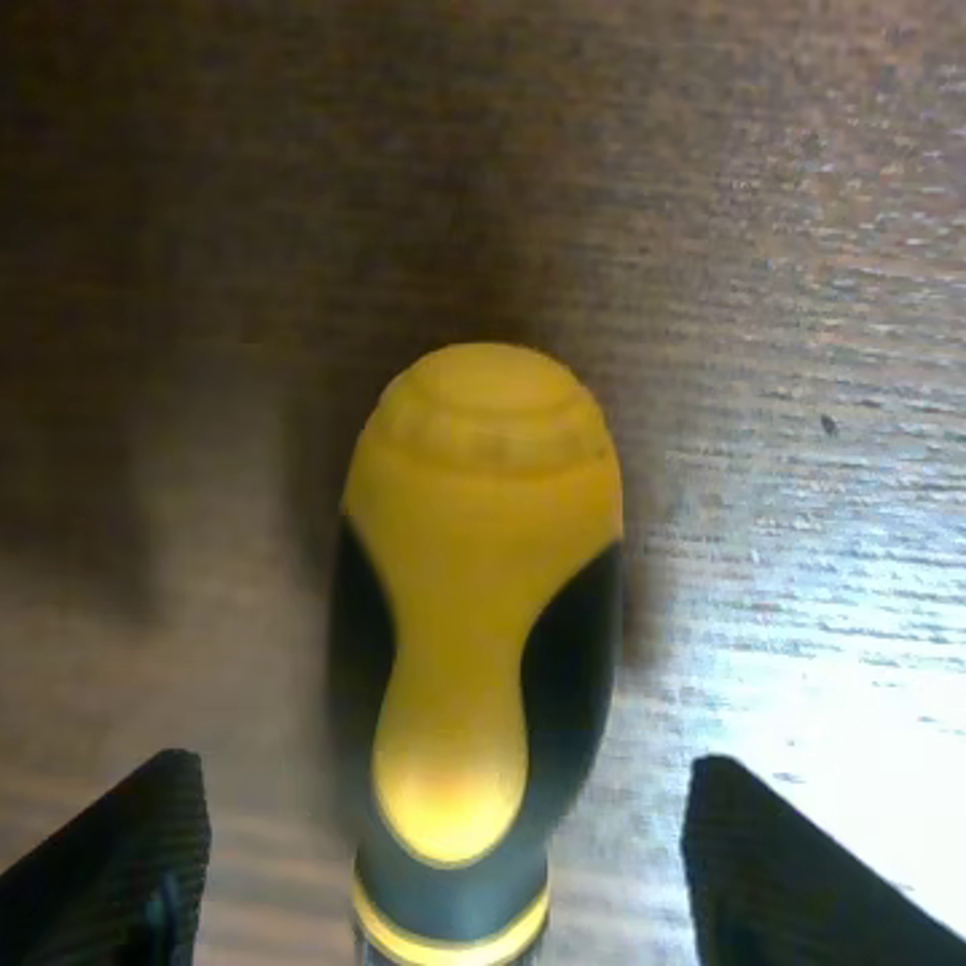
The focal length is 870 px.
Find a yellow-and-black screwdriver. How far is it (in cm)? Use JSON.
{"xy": [478, 599], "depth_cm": 7.4}
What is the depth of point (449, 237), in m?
0.093
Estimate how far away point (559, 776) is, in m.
0.085
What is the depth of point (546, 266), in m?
0.093
